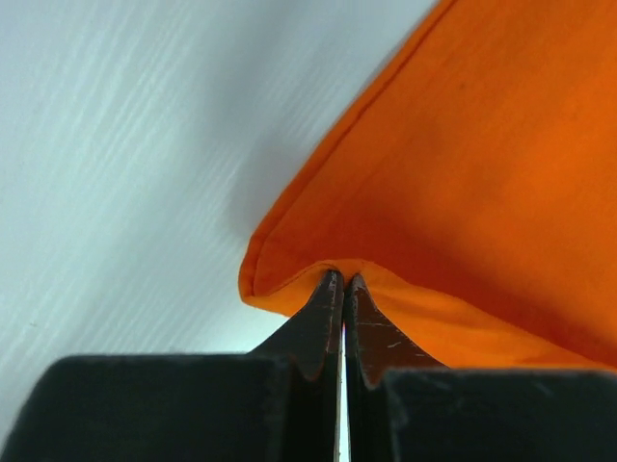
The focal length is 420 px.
Input: Give the depth of the surface at [405, 231] relative to the camera.
Options: 22 cm | 13 cm | 4 cm | 8 cm
Output: 22 cm
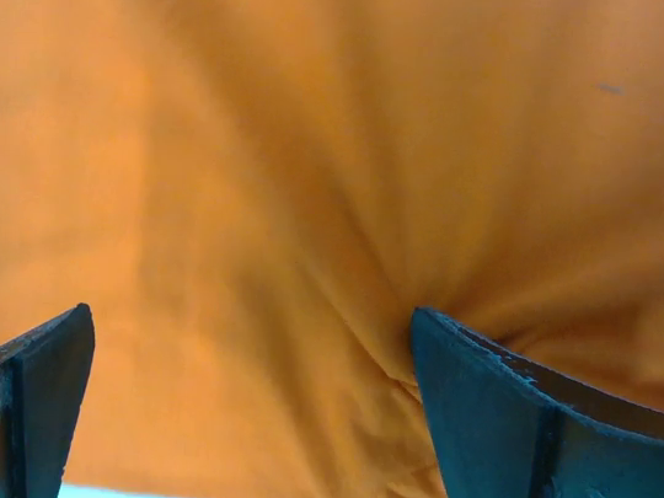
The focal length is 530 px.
Input: Give the depth of the surface at [123, 343] relative to the camera.
Options: 20 cm | 13 cm
Output: 20 cm
